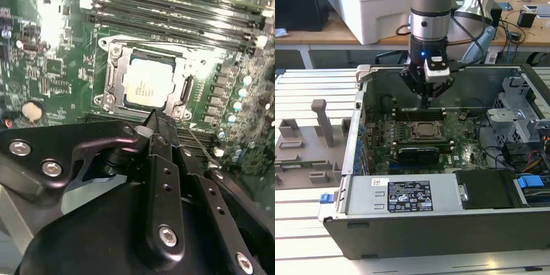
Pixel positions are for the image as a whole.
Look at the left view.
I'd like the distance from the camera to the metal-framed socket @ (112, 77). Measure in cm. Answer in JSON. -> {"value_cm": 22}
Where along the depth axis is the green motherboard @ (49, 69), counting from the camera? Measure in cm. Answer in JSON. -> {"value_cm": 22}
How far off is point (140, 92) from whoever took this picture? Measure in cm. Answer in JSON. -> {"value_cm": 22}
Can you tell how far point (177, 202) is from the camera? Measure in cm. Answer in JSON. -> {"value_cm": 8}
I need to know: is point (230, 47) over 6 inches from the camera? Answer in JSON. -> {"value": true}
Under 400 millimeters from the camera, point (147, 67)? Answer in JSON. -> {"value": true}
